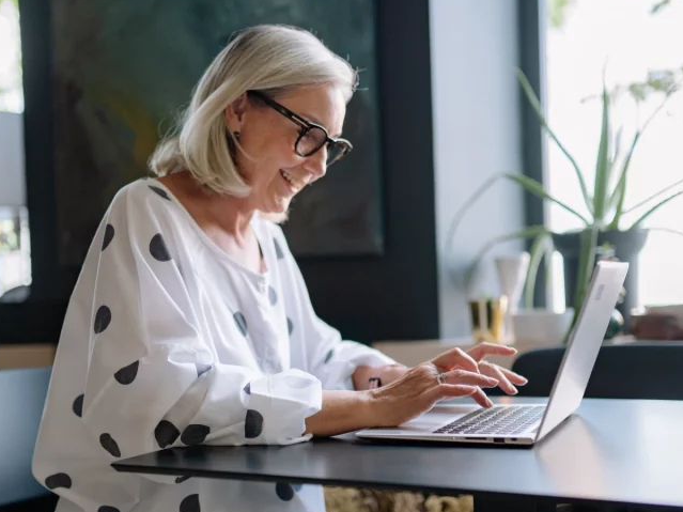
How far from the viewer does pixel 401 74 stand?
2302 millimetres

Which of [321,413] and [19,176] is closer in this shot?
[321,413]

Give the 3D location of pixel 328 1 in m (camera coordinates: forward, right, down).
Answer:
(2.36, -0.03, -0.61)

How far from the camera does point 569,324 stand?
7.13 ft

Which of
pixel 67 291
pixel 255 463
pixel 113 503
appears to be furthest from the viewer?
pixel 67 291

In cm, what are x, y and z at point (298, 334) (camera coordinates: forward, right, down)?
(172, -8, 14)

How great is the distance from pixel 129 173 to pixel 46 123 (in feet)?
1.33

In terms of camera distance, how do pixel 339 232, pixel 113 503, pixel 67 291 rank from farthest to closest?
pixel 67 291 → pixel 339 232 → pixel 113 503

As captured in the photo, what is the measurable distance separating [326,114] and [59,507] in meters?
0.69

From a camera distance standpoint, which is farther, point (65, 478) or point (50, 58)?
point (50, 58)

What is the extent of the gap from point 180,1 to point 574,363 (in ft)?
5.76

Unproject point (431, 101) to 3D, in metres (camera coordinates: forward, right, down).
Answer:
(2.26, 0.21, -0.36)

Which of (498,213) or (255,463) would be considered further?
(498,213)

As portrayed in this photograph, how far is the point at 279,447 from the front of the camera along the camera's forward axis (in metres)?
1.14

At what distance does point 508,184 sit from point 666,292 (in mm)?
501

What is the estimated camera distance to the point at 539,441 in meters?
1.11

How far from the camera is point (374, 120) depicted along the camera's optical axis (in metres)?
2.32

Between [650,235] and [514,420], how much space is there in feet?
4.66

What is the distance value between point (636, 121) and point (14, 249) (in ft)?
6.76

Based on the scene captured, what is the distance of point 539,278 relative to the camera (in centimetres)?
267

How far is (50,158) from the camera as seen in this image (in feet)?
9.46

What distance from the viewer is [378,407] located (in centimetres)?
118

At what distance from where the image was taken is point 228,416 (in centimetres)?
116
